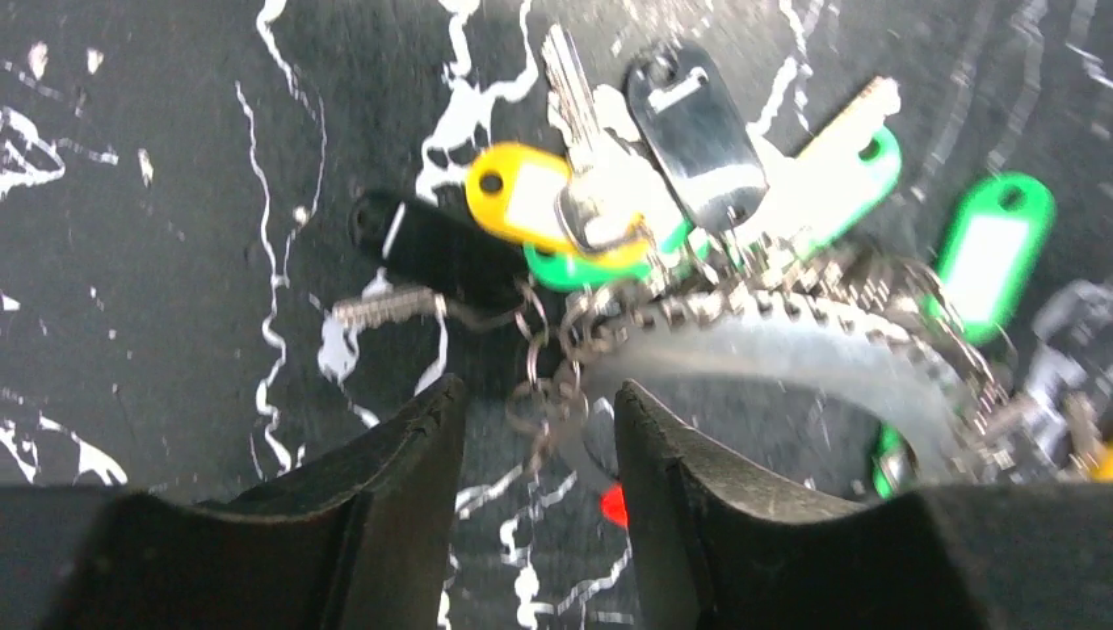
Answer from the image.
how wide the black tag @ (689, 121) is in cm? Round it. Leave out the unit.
2
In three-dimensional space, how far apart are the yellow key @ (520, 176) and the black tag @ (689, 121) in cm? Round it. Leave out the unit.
4
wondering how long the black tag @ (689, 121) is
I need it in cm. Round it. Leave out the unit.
5
